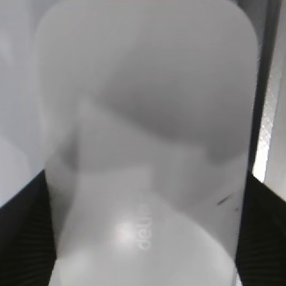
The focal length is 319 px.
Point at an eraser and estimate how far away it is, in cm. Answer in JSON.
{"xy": [146, 103], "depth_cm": 9.1}
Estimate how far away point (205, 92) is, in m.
0.09
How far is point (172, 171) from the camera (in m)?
0.10
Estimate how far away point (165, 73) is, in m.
0.09
